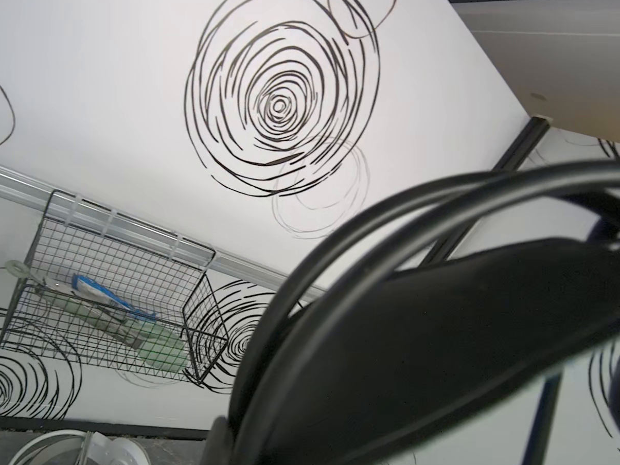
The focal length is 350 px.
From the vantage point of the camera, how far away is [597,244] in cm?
8.9

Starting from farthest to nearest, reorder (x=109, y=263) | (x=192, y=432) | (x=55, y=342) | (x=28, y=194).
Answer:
(x=192, y=432) → (x=55, y=342) → (x=109, y=263) → (x=28, y=194)

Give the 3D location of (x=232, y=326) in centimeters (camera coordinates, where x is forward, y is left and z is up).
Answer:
(72.3, 17.2, -19.1)

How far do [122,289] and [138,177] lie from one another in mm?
176

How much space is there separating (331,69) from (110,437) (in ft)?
2.52

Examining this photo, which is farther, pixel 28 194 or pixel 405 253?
pixel 28 194

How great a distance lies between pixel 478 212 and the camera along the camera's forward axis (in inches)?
3.14

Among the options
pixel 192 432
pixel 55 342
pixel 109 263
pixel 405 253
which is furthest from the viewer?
pixel 192 432

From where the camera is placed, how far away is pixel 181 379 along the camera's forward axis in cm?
71.8

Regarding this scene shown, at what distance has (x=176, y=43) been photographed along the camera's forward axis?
0.43 meters

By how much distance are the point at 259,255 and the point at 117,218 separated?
0.903ft

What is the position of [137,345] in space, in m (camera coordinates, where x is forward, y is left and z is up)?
(0.398, 0.218, -0.134)

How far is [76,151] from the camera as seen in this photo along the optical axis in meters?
0.43

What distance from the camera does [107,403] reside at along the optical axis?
25.40 inches

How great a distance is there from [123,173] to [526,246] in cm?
50.6

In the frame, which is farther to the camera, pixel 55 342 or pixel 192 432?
pixel 192 432

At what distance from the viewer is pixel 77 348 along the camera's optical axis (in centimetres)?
56.8

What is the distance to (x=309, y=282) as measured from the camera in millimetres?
93

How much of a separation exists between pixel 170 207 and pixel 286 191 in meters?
0.21

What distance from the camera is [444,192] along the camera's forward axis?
3.58 inches

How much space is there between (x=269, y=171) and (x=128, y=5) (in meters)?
0.30

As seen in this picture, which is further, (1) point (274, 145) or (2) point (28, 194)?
(1) point (274, 145)

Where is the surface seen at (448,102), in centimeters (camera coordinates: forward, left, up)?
(70.6, -24.6, 22.6)
